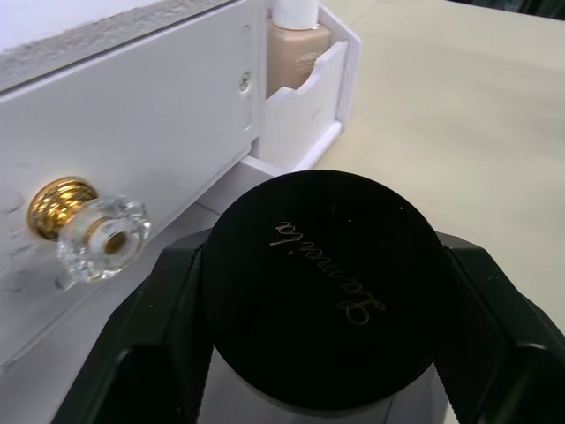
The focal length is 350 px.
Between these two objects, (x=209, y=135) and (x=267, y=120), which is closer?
(x=209, y=135)

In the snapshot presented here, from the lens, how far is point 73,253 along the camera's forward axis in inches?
2.79

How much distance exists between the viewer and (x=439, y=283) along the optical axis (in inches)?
2.80

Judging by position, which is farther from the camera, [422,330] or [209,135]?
[209,135]

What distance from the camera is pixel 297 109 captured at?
6.95 inches

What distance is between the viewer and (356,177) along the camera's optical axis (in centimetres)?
8.6

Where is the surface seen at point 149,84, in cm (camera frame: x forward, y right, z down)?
(8.9, -3.4, -3.2)

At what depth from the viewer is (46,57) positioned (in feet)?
0.224

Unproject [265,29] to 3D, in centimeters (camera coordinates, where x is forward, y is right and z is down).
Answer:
(12.0, -0.6, -6.2)

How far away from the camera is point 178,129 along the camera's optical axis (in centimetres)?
10.3

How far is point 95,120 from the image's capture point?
0.264ft

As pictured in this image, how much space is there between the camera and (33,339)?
0.286 feet

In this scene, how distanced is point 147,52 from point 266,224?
2.05 inches

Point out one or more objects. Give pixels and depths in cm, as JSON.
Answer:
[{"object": "black compact", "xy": [322, 287], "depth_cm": 7.3}]

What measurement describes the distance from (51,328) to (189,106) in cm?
7.1

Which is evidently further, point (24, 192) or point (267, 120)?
point (267, 120)

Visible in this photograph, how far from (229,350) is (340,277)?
0.027 metres
